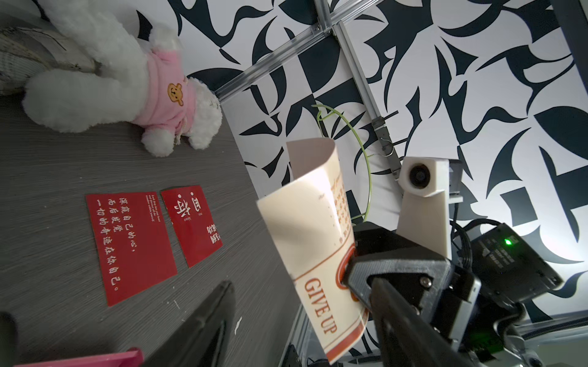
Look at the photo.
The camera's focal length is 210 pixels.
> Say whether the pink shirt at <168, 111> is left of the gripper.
Yes
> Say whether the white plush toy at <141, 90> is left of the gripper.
Yes
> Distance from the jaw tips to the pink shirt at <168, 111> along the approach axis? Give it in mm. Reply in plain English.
The remaining forward travel before the fingers are even with the pink shirt at <168, 111> is 330 mm.
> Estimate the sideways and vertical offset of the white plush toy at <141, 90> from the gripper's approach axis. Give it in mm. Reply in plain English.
To center the white plush toy at <141, 90> on the tool axis, the gripper moves 260 mm to the left and 54 mm up.
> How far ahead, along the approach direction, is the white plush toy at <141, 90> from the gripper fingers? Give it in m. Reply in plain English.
The forward offset of the white plush toy at <141, 90> from the gripper's fingertips along the gripper's axis is 0.300 m.
